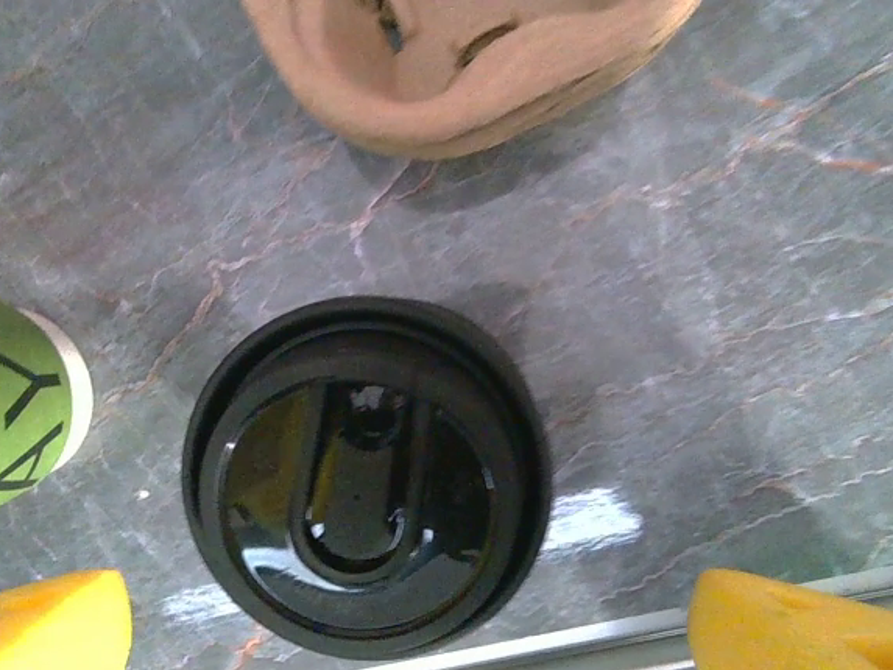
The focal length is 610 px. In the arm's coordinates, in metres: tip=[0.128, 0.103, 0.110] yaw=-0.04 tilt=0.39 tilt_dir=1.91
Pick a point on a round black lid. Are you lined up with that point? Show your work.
Round black lid: at (367, 463)
Spot straight below the gripper: (436, 513)
Offset right in the picture: about -0.014 m
Offset up in the picture: about 0.011 m
Picture right, in the arm's axes = (cos(yaw), sin(yaw)) = (cos(-0.04), sin(-0.04)) = (0.999, -0.040)
Picture up, in the arm's axes = (-sin(yaw), cos(yaw)) = (0.040, 0.999)
Move = offset right * picture right + offset up * picture up = -0.014 * (0.999, -0.040) + 0.011 * (0.040, 0.999) = (-0.014, 0.012) m
Target = tip + move = (0.128, 0.103) + (-0.014, 0.012) = (0.114, 0.115) m
Length of the move = sqrt((-0.014)^2 + 0.012^2) = 0.018 m
Lined up (within 0.02 m)? 0.018 < 0.02, so yes
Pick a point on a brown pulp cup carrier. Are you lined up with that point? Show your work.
Brown pulp cup carrier: at (423, 78)
Spot straight below the gripper: (436, 513)
Offset right in the picture: about -0.009 m
Offset up in the picture: about 0.110 m
Picture right, in the arm's axes = (cos(yaw), sin(yaw)) = (cos(-0.04), sin(-0.04)) = (0.999, -0.040)
Picture up, in the arm's axes = (-sin(yaw), cos(yaw)) = (0.040, 0.999)
Move = offset right * picture right + offset up * picture up = -0.009 * (0.999, -0.040) + 0.110 * (0.040, 0.999) = (-0.005, 0.110) m
Target = tip + move = (0.128, 0.103) + (-0.005, 0.110) = (0.123, 0.213) m
Length of the move = sqrt((-0.005)^2 + 0.110^2) = 0.110 m
Lined up (within 0.02 m)? 0.110 >= 0.02, so no
